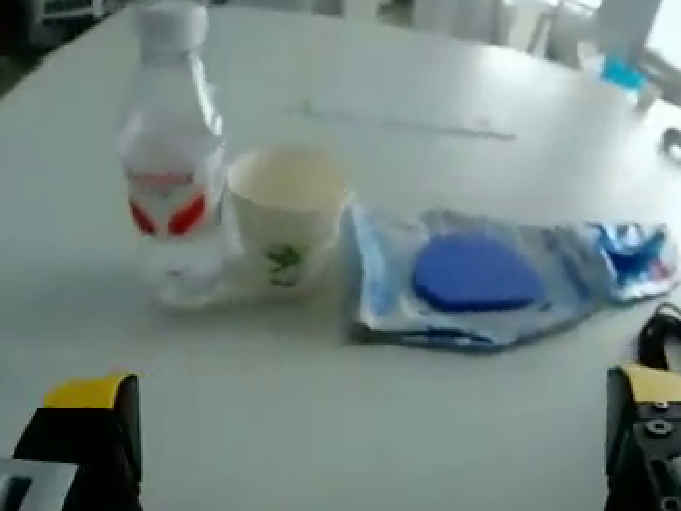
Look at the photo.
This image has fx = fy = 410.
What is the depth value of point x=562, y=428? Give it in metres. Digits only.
0.222

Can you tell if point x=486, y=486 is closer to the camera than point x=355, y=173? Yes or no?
Yes.

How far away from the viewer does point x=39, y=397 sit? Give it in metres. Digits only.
0.180

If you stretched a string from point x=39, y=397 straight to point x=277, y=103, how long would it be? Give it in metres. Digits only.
0.418

